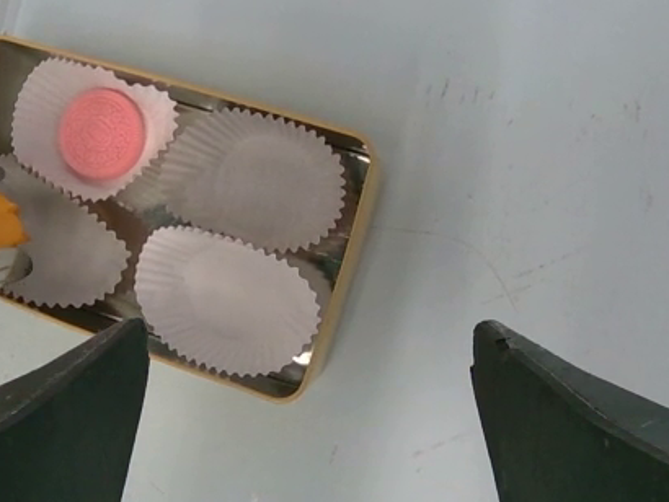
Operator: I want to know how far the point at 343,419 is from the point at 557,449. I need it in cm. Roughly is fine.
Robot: 21 cm
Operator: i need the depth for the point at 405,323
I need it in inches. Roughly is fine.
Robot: 12 in
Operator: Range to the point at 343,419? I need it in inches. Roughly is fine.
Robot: 12 in
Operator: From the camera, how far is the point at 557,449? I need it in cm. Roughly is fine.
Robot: 10 cm
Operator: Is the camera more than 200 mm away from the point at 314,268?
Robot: yes
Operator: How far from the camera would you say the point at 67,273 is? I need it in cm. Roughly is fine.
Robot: 30 cm
